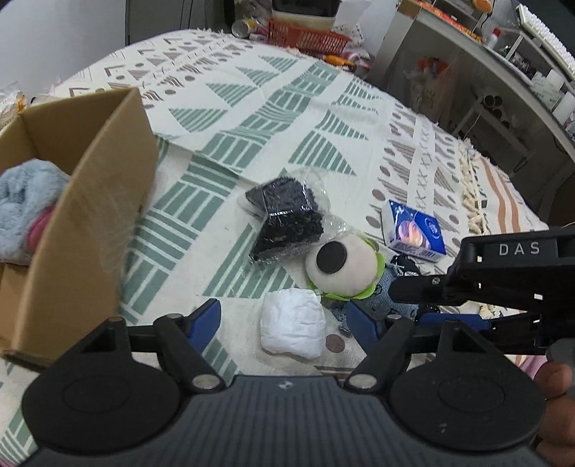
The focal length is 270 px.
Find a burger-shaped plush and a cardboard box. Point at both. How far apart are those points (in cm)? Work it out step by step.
Burger-shaped plush: at (346, 268), depth ≈ 18.1 cm
Cardboard box: at (99, 137), depth ≈ 12.1 cm
Difference in the image plane ≈ 17.1 cm
Depth difference = 18.1 - 12.1 = 6.0 cm
Straight-line distance = √(difference in the image plane² + depth difference²) = √(17.1² + 6.0²) = 18.1 cm
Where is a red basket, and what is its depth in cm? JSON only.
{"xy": [282, 35], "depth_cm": 47.6}
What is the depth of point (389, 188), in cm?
30.4
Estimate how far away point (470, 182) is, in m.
0.37
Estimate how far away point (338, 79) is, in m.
0.45
